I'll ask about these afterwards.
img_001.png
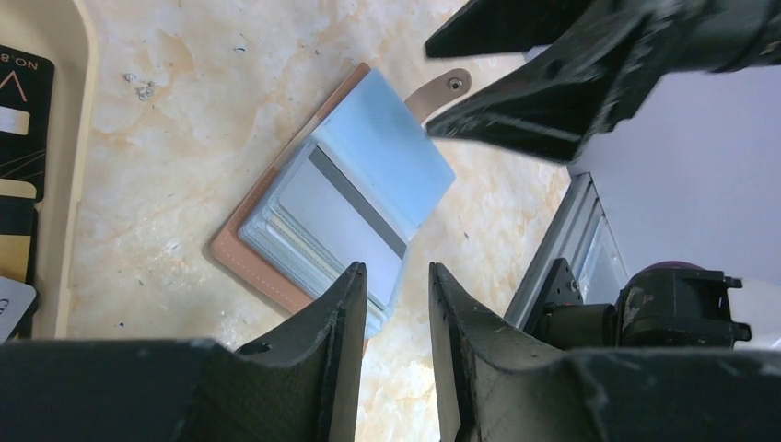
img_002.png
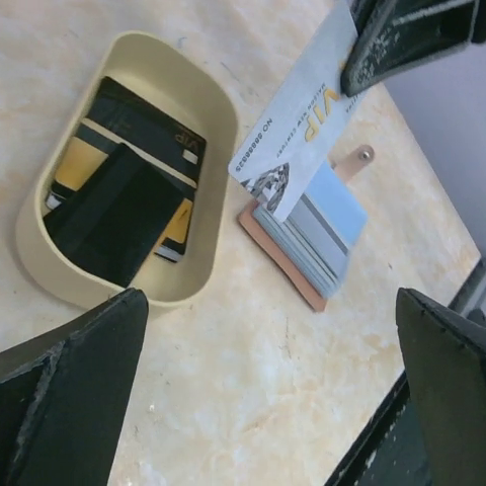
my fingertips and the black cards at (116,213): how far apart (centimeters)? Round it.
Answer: approx. 14 cm
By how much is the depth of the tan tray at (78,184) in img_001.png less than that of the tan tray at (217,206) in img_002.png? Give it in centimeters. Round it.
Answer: 15 cm
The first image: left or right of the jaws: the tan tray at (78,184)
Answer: left
